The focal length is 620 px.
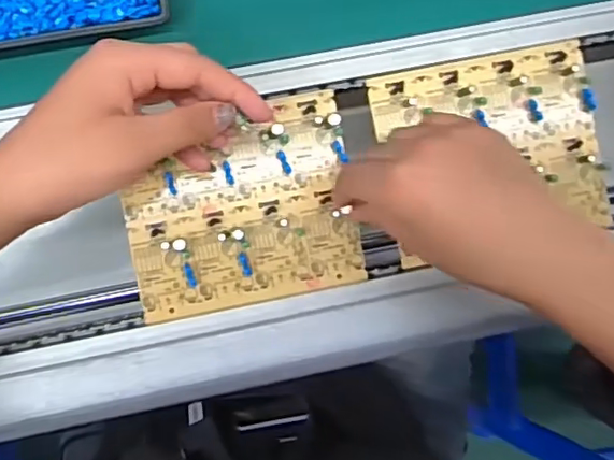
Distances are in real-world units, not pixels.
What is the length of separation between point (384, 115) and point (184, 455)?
0.825 feet

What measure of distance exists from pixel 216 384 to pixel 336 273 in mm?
98

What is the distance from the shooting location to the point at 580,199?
41.2cm

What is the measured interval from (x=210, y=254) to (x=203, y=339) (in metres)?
0.051

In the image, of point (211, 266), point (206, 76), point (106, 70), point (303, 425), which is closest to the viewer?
point (106, 70)

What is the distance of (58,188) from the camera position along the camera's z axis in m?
0.261

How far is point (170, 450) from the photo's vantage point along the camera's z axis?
40.2 cm

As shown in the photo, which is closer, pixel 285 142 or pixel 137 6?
pixel 137 6

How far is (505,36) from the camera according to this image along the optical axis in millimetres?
399

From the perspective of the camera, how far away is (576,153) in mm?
409

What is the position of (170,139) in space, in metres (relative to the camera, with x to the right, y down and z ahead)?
(-0.062, -0.041, 0.275)

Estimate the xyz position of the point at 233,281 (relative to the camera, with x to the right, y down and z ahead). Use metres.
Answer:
(-0.045, 0.031, 0.378)

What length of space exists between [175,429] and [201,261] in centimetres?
11.9

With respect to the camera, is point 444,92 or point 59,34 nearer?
point 59,34

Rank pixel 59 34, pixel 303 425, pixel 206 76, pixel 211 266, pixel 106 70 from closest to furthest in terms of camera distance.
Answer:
1. pixel 106 70
2. pixel 206 76
3. pixel 59 34
4. pixel 211 266
5. pixel 303 425

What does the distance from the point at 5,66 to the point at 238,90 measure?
169 millimetres

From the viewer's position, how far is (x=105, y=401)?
1.151 feet

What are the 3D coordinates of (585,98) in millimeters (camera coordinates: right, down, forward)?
(174, -83, 409)

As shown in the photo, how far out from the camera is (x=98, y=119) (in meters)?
0.257

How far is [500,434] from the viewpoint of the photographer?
1.102 meters

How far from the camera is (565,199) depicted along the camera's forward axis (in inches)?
16.21

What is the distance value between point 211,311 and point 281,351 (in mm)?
49

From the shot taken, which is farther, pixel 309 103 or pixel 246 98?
pixel 309 103
